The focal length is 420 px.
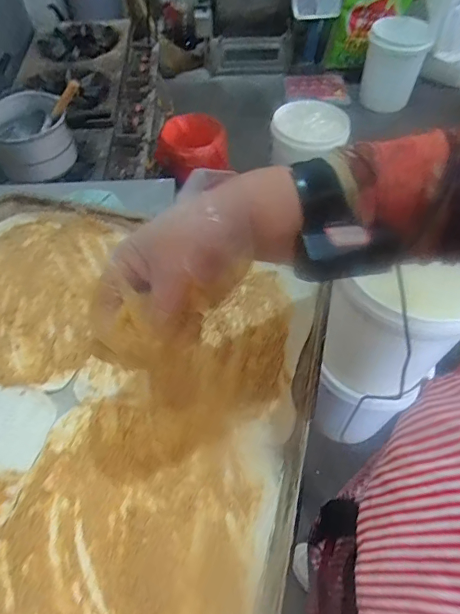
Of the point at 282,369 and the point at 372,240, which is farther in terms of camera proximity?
the point at 282,369

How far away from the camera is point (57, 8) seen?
2.086m

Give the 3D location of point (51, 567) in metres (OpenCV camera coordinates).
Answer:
(-0.125, 0.183, 0.290)

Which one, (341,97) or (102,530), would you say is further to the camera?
(341,97)

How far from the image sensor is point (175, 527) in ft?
0.997

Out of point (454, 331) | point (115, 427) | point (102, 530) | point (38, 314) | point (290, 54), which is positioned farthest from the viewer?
point (290, 54)

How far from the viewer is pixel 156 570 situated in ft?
0.951

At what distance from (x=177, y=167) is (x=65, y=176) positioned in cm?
53.9

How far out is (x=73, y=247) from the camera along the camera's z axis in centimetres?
46.1

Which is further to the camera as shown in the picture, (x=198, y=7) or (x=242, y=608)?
(x=198, y=7)

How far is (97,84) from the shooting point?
1686mm

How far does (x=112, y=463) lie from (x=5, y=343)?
16.2 cm

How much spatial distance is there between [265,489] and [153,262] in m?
0.193

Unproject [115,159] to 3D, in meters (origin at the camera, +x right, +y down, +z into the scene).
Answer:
(-0.451, -0.578, 1.638)

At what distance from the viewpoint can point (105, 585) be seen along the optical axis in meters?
0.285

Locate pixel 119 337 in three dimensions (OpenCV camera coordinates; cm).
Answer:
(-7.3, 2.0, 27.6)

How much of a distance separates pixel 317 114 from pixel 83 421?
157.5cm

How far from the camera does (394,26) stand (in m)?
2.171

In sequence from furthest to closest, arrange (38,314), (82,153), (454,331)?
(82,153) > (454,331) > (38,314)

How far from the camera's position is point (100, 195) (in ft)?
2.461

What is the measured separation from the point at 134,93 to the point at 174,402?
2007mm

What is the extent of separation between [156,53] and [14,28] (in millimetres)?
665

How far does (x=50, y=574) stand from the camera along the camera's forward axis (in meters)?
0.287
